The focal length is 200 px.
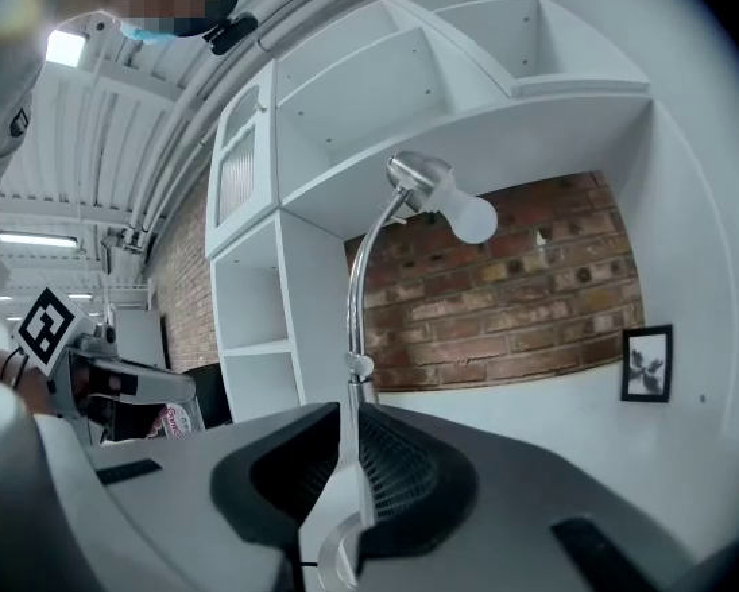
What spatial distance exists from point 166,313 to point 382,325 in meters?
2.353

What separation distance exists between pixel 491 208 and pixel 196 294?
1.632m

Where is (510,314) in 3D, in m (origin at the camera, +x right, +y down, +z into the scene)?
(0.336, 0.041, 0.439)

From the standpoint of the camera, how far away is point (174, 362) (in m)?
1.422

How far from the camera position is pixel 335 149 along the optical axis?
560 millimetres

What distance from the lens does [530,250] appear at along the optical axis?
0.422 metres

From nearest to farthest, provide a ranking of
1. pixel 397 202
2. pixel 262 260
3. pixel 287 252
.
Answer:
1. pixel 397 202
2. pixel 287 252
3. pixel 262 260

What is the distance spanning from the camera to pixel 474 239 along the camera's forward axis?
20.5 centimetres

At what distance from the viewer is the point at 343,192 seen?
34.2cm

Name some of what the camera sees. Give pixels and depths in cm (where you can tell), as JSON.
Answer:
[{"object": "thin slit", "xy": [344, 417]}, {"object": "bent chrome stem", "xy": [356, 289], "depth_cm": 15.1}]

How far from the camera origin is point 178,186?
131.7 centimetres

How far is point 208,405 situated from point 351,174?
0.617 meters

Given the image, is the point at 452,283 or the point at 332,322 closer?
the point at 332,322

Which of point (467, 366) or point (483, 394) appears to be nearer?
point (483, 394)

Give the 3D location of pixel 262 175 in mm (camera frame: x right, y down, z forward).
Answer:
(-208, -244, 344)

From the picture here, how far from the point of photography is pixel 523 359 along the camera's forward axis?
41.8cm

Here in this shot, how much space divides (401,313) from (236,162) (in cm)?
60.3

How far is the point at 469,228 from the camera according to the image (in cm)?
20.0
